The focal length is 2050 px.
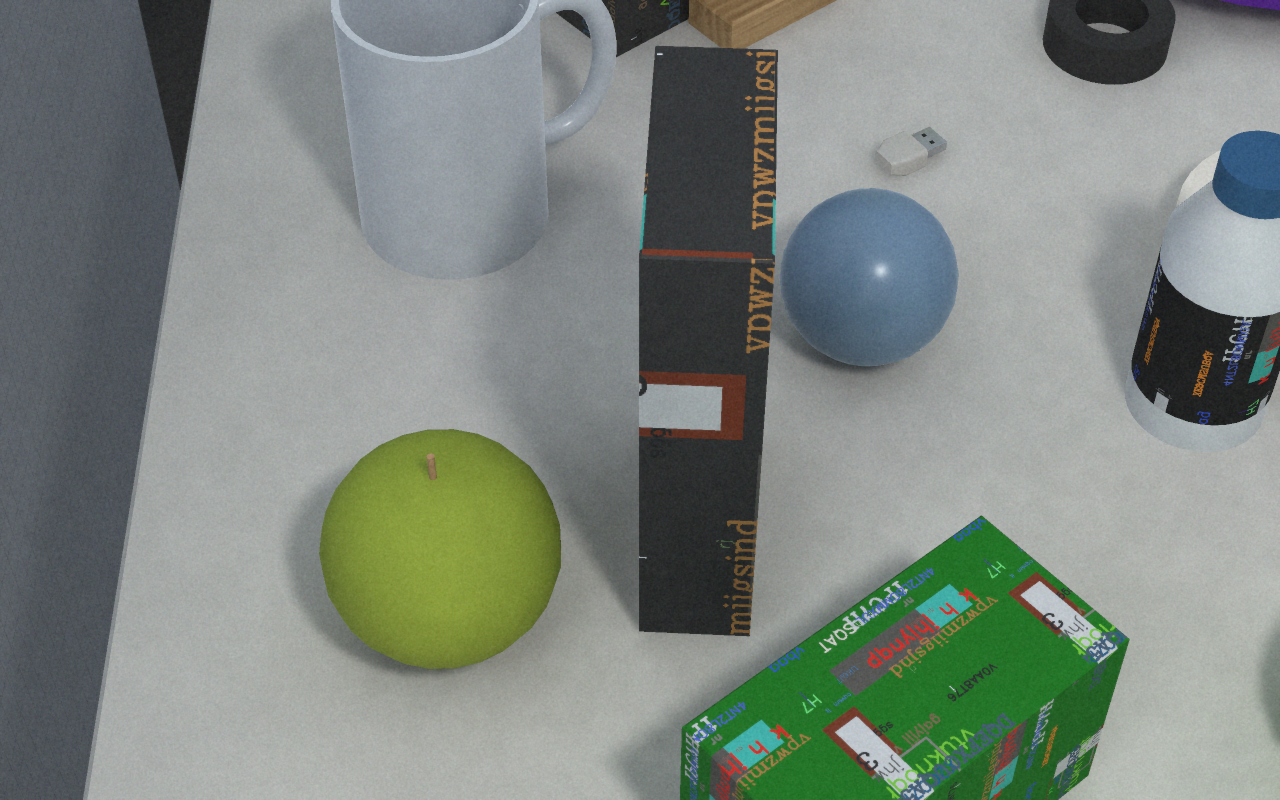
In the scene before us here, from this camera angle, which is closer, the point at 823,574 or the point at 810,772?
the point at 810,772

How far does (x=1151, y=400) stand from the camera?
753mm

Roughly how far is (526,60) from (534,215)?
3.08 inches

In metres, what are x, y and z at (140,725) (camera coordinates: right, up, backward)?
(-0.165, -0.108, -0.678)

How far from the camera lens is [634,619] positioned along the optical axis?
0.707 metres

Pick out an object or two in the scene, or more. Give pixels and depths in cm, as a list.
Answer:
- mug (456, 125): 76.0 cm
- box (704, 334): 59.2 cm

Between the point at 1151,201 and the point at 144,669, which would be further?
the point at 1151,201

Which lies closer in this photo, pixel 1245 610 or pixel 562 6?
pixel 1245 610

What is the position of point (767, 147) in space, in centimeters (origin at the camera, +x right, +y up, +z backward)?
(3.7, 7.4, -60.1)

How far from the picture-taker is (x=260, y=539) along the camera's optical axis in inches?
28.74

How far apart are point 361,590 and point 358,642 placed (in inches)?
2.19

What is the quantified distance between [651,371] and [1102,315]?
269 mm

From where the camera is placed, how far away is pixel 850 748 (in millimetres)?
582

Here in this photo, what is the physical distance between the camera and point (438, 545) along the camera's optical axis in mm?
642

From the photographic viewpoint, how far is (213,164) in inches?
34.02

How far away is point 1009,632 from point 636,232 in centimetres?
28.8

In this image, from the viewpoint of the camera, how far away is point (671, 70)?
624 mm

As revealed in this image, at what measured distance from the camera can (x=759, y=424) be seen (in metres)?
0.620
